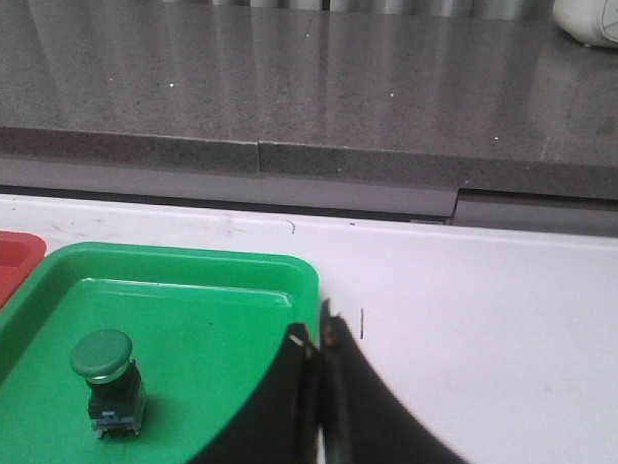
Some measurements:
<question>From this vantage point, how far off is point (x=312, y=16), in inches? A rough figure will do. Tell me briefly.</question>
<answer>Point (x=312, y=16) sits 40 inches from the camera.</answer>
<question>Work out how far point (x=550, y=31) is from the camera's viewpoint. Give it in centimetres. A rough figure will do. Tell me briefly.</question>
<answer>The z-distance from the camera to point (x=550, y=31) is 95 centimetres.</answer>
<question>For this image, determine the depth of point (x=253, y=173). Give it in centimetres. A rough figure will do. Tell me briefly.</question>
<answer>Seen from the camera, point (x=253, y=173) lies at a depth of 57 centimetres.</answer>
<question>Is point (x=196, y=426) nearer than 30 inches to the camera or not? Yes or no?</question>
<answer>yes</answer>
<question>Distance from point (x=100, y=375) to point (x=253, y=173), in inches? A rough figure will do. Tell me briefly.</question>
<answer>Taking depth into account, point (x=253, y=173) and point (x=100, y=375) are 12 inches apart.</answer>
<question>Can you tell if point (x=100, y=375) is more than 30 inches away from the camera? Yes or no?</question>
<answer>no</answer>
